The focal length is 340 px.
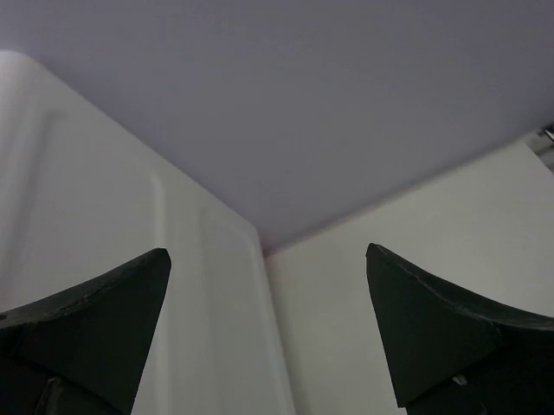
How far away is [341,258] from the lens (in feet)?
1.913

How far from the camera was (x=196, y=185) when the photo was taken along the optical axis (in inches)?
18.38

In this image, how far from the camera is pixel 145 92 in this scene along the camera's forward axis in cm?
34.9

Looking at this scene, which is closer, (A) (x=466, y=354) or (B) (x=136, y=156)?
(A) (x=466, y=354)

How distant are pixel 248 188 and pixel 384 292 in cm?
40.0

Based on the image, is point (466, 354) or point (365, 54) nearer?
point (466, 354)

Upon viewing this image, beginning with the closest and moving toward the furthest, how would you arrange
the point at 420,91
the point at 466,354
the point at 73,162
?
the point at 466,354
the point at 73,162
the point at 420,91

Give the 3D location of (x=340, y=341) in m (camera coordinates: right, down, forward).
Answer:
(0.095, 0.202, 0.521)

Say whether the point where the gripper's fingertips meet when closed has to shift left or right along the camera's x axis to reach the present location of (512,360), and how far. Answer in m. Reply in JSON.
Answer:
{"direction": "right", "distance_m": 0.044}

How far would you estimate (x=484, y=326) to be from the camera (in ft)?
0.211

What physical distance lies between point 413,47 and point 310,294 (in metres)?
0.395

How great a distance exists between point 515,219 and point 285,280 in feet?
1.213

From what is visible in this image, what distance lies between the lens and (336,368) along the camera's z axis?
0.506 m

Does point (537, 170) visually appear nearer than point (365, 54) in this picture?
No

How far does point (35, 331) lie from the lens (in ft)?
0.224

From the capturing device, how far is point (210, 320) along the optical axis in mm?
362

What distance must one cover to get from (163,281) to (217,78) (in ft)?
0.882

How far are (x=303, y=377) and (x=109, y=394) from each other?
48.0 cm

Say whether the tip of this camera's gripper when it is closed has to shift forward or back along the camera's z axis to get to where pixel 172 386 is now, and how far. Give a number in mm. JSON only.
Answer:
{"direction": "forward", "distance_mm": 121}

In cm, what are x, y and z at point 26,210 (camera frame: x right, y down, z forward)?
(-17.8, 0.0, 23.9)

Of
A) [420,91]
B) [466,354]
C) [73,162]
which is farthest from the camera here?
[420,91]

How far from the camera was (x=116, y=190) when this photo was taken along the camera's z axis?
325mm

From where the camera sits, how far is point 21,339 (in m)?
0.064

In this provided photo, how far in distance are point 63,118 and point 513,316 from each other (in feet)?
1.160

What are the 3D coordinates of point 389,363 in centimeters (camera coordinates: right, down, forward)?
(3.9, 5.4, 12.0)

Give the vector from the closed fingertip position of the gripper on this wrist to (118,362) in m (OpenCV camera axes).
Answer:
(-0.043, 0.027, -0.047)

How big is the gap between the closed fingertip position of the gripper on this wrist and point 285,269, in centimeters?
48.5
